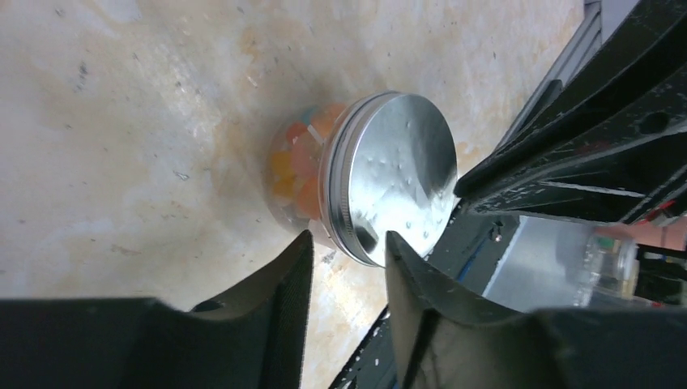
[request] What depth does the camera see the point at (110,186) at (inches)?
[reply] 5.5 inches
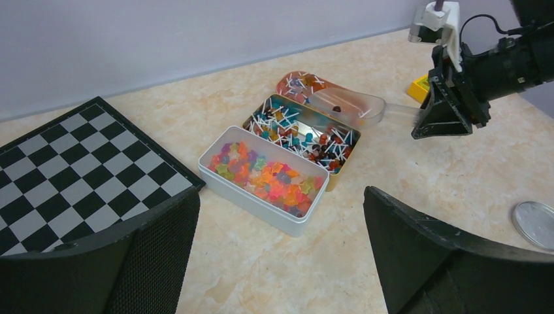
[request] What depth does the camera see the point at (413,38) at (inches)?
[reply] 12.2 inches
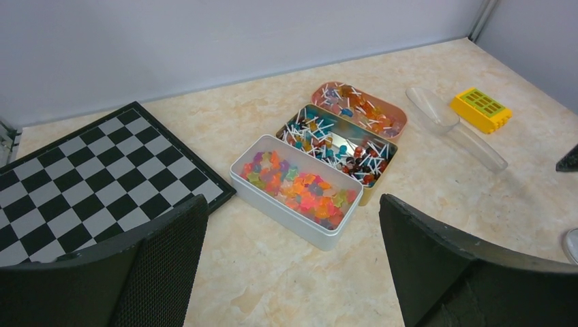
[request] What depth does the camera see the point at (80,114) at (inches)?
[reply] 24.5 inches
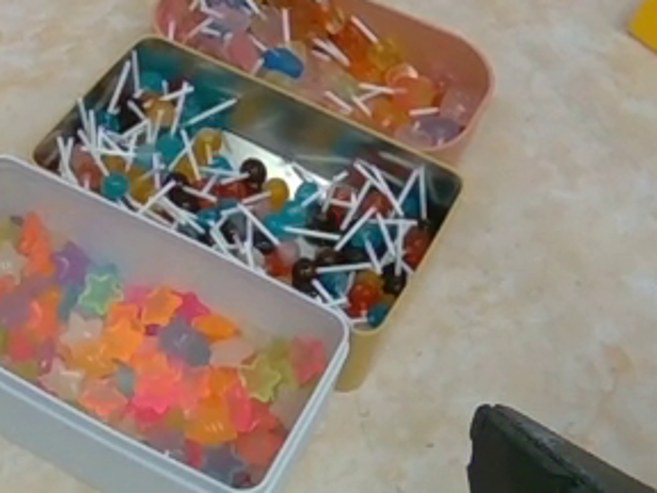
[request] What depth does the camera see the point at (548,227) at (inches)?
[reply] 22.0 inches
